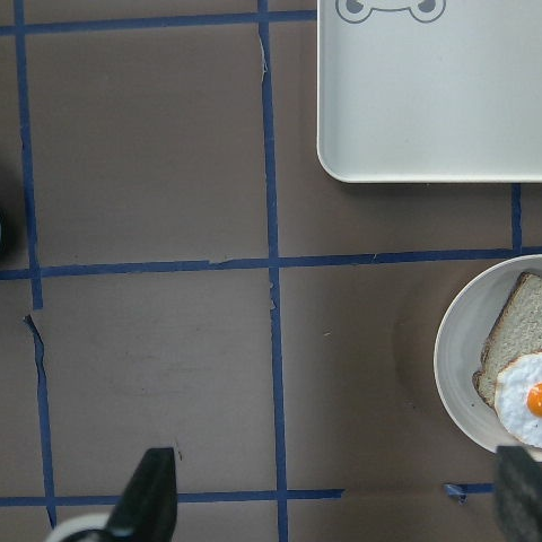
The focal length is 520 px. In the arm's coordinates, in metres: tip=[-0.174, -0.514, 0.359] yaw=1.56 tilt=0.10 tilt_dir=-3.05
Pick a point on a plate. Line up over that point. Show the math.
Plate: pixel (462, 350)
Going straight down, the gripper lands at: (309, 324)
Offset right in the picture: about 0.149 m
Offset up in the picture: about -0.026 m
Picture right, in the arm's axes = (cos(yaw), sin(yaw)) = (cos(1.56), sin(1.56)) = (0.011, 1.000)
Picture up, in the arm's axes = (-sin(yaw), cos(yaw)) = (-1.000, 0.011)
Move = offset right * picture right + offset up * picture up = 0.149 * (0.011, 1.000) + (-0.026) * (-1.000, 0.011) = (0.028, 0.149) m
Target = tip + move = (-0.174, -0.514) + (0.028, 0.149) = (-0.146, -0.365) m
Distance to move = sqrt(0.028^2 + 0.149^2) = 0.152 m
Lined up before moving (within 0.02 m)? 0.152 >= 0.02, so no
